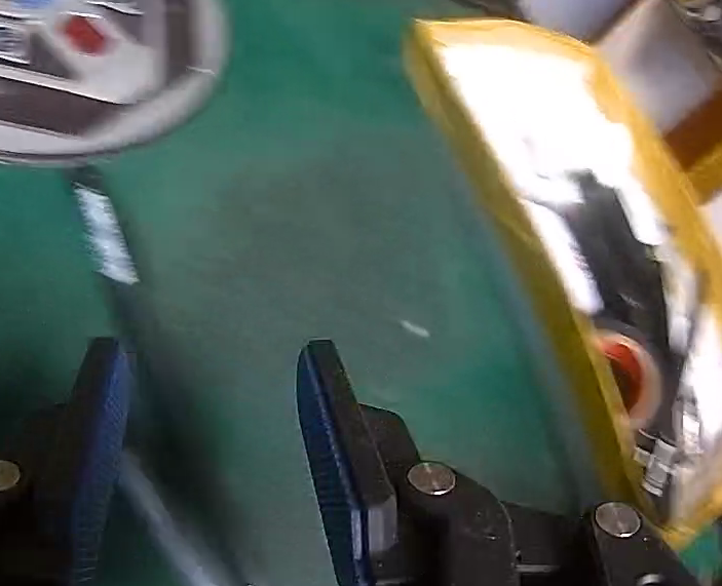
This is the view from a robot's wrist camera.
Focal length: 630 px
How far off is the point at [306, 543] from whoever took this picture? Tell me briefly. The point at [306, 543] sits about 7.3 inches away.
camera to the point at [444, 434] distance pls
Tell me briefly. I'd say 9.5 inches.
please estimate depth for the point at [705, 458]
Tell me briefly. That's 13.5 inches.
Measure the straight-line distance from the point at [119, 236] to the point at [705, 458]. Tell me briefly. Straight line: 13.9 inches.
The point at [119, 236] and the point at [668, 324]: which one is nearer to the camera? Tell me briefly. The closer one is the point at [119, 236].
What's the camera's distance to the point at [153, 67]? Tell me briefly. It's 9.0 inches away.
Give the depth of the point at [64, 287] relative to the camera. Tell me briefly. 6.7 inches or so.
